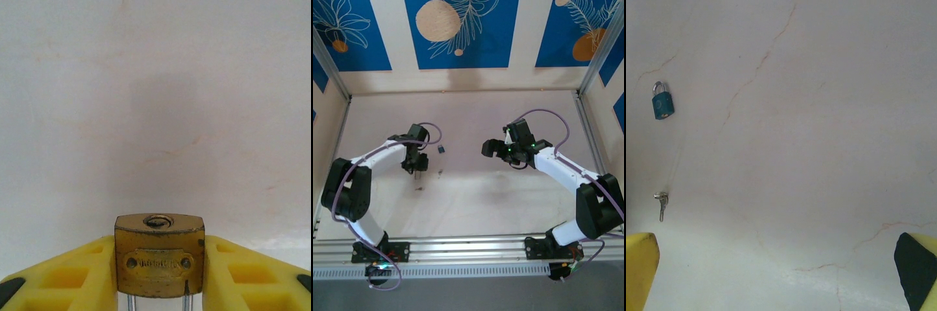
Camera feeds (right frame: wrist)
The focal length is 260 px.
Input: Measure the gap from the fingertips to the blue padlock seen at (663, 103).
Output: 24.2 cm
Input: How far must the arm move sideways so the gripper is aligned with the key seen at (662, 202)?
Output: left 13.3 cm
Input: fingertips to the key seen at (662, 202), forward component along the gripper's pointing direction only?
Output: 16.8 cm
